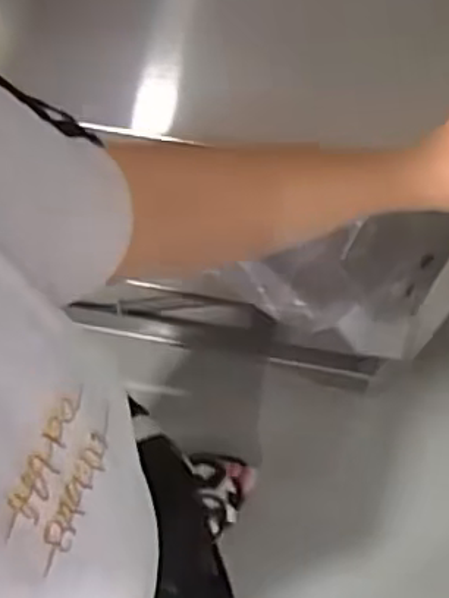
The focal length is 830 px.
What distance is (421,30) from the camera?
1044 mm

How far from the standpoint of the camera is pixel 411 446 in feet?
4.796

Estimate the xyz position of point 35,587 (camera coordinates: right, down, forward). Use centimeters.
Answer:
(-6.4, 9.8, 29.5)

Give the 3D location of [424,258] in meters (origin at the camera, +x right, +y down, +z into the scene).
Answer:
(0.257, -0.052, 1.055)

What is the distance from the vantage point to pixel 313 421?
1495 millimetres

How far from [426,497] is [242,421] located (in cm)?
34.5

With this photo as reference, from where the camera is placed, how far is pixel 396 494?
4.815ft

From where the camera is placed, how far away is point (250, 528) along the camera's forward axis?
1.489 metres

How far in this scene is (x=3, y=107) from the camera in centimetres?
30.9

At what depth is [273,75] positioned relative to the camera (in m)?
1.164

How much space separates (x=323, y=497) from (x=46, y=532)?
4.071ft

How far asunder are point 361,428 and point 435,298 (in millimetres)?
541

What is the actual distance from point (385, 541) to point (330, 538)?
9.4 cm

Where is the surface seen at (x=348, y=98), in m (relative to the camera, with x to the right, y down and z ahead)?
(0.180, -0.291, 1.183)

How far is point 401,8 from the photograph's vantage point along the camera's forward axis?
3.323 ft

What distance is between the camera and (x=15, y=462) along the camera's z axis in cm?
28.3

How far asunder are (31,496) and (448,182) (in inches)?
14.79
